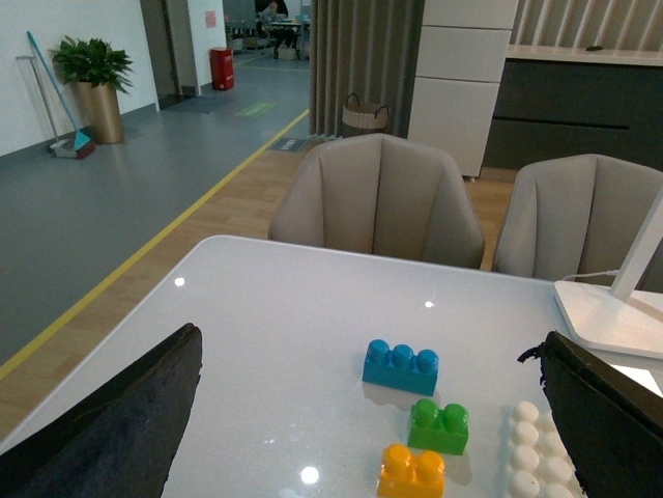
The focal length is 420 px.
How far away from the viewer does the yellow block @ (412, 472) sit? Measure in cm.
39.3 cm
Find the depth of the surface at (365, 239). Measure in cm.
93.1 cm
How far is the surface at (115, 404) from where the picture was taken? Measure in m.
0.070 m
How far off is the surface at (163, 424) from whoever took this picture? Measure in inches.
3.2 in
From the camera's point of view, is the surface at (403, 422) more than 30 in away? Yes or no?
no
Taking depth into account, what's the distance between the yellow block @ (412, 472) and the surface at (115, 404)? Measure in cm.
38.9 cm
